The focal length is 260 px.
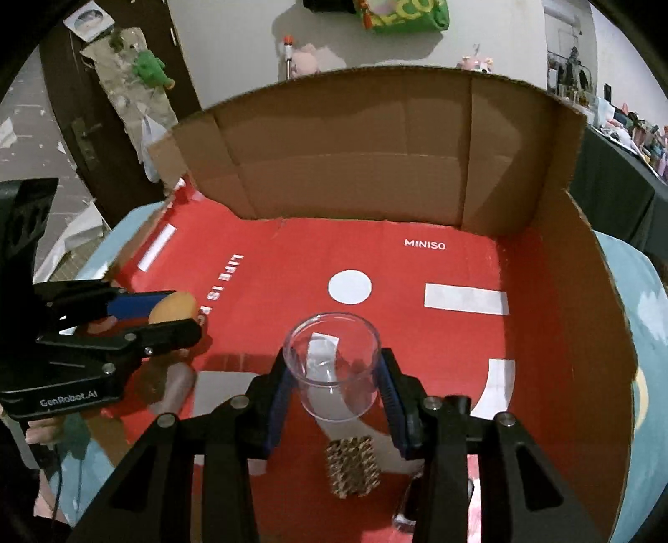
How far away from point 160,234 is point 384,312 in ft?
0.755

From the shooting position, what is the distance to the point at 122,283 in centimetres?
17.8

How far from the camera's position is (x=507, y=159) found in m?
0.136

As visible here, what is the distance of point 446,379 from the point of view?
5.31 inches

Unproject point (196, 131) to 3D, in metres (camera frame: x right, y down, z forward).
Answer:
(-0.136, -0.156, 0.190)

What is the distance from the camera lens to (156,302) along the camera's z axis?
0.151 metres

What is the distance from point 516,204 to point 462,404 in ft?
0.524

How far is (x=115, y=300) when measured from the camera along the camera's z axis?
12.6 cm

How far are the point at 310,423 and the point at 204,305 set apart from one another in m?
0.137

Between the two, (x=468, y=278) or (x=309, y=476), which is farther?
(x=468, y=278)

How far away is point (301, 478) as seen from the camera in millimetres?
112

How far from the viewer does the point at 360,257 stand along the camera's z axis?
0.205 m

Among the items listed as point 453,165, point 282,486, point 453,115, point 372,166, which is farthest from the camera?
point 372,166

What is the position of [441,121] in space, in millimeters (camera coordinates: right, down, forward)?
(73, -116, 137)

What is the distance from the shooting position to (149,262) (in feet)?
0.673

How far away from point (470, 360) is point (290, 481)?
128 mm

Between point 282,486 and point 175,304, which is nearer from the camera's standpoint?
point 282,486
